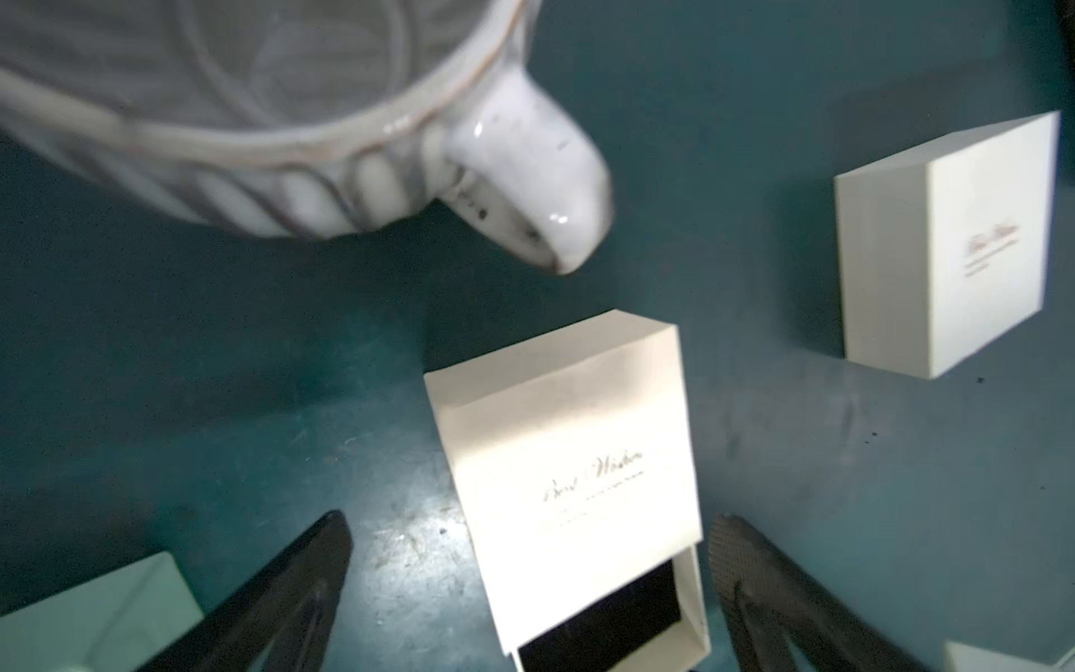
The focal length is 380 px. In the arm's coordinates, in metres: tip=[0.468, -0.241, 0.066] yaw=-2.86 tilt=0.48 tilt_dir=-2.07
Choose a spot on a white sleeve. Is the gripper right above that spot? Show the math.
White sleeve: pixel (569, 465)
Where the gripper would land: (521, 514)
Offset right in the picture ≈ 0.015 m
Offset up in the picture ≈ 0.011 m
Picture right, in the arm's axes = (cos(yaw), sin(yaw)) = (cos(-2.86), sin(-2.86)) = (-0.961, -0.278)
Picture up, in the arm's axes = (-sin(yaw), cos(yaw)) = (0.278, -0.961)
Move = offset right × picture right + offset up × picture up = 0.015 × (-0.961, -0.278) + 0.011 × (0.278, -0.961) = (-0.011, -0.015) m
Goal = tip + move = (0.468, -0.241) + (-0.011, -0.015) = (0.457, -0.256) m
Length of the move = √((-0.011)² + (-0.015)²) = 0.019 m
Lined up (within 0.02 m)? 0.019 < 0.02, so yes
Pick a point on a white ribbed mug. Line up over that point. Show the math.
White ribbed mug: pixel (291, 145)
Where the gripper would land: (521, 514)
Offset right in the picture ≈ -0.041 m
Offset up in the picture ≈ 0.077 m
Picture right, in the arm's axes = (cos(yaw), sin(yaw)) = (cos(-2.86), sin(-2.86)) = (-0.961, -0.278)
Picture up, in the arm's axes = (-sin(yaw), cos(yaw)) = (0.278, -0.961)
Move = offset right × picture right + offset up × picture up = -0.041 × (-0.961, -0.278) + 0.077 × (0.278, -0.961) = (0.061, -0.063) m
Goal = tip + move = (0.468, -0.241) + (0.061, -0.063) = (0.529, -0.304) m
Length of the move = √(0.061² + (-0.063)²) = 0.088 m
Already lined up (within 0.02 m)? 0.088 ≥ 0.02, so no
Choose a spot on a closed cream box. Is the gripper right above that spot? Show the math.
Closed cream box: pixel (954, 245)
Where the gripper would land: (521, 514)
Offset right in the picture ≈ 0.186 m
Offset up in the picture ≈ 0.072 m
Picture right, in the arm's axes = (cos(yaw), sin(yaw)) = (cos(-2.86), sin(-2.86)) = (-0.961, -0.278)
Picture up, in the arm's axes = (-sin(yaw), cos(yaw)) = (0.278, -0.961)
Move = offset right × picture right + offset up × picture up = 0.186 × (-0.961, -0.278) + 0.072 × (0.278, -0.961) = (-0.159, -0.121) m
Goal = tip + move = (0.468, -0.241) + (-0.159, -0.121) = (0.309, -0.362) m
Length of the move = √((-0.159)² + (-0.121)²) = 0.200 m
Lined up (within 0.02 m)? 0.200 ≥ 0.02, so no
